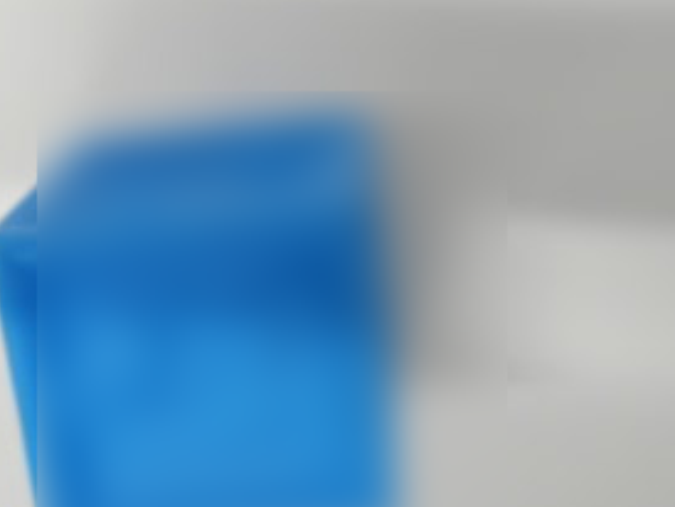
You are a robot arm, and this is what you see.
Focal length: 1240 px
The camera sees the spot at pixel (x=604, y=331) at a depth of 23.0cm.
In the comparison between the spot at pixel (x=617, y=412) and the spot at pixel (x=77, y=318), the closer to the camera is the spot at pixel (x=77, y=318).
The camera sees the spot at pixel (x=567, y=3) at a depth of 21.0cm.
Out of the spot at pixel (x=282, y=353) and the spot at pixel (x=240, y=55), closest to the camera is the spot at pixel (x=282, y=353).
